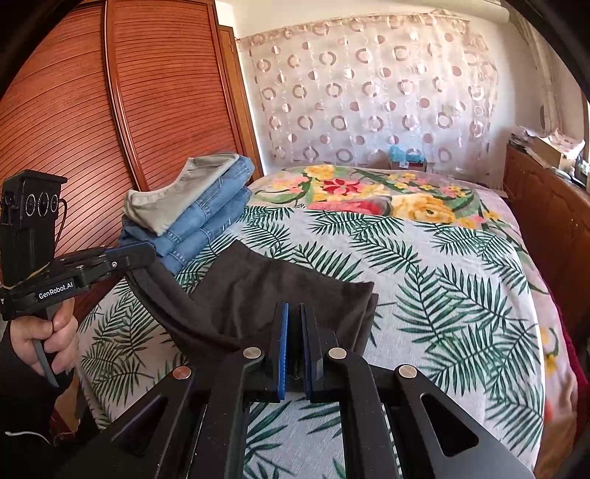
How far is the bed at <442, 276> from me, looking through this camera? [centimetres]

24.4

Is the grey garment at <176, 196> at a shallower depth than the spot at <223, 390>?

No.

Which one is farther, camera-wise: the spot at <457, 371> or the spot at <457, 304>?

spot at <457, 304>

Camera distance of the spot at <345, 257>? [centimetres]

31.0

